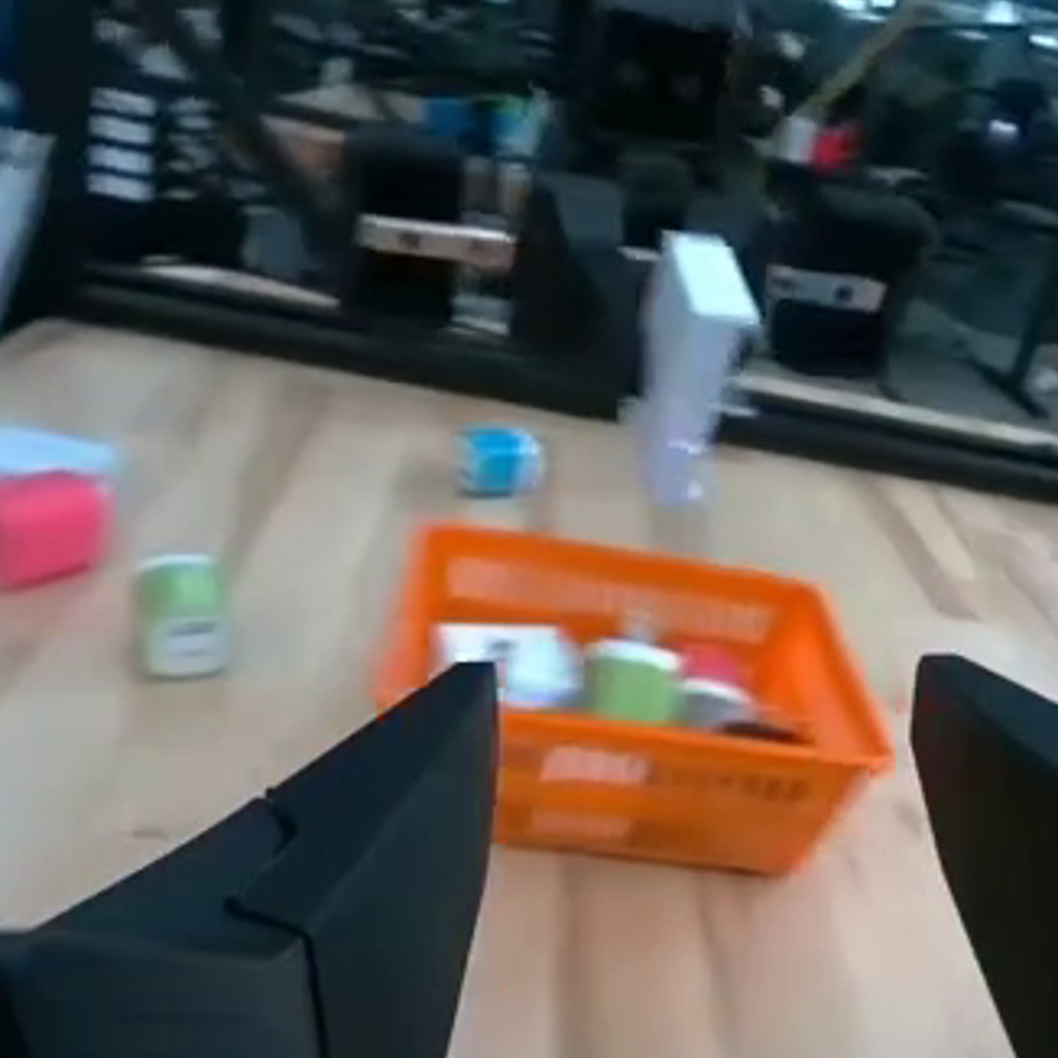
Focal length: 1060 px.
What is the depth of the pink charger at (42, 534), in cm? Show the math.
True size ≈ 3.9 cm
Edges: (27, 474), (53, 578)
Size in pixels = sqrt((53 - 27)^2 + (578 - 474)^2) = 107 px
Distance from the camera = focal length * true size / size in pixels = 1060 * 3.9 / 107 = 38.6 cm
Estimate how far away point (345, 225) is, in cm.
32.5
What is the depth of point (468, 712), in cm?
9.2
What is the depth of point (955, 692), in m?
0.10
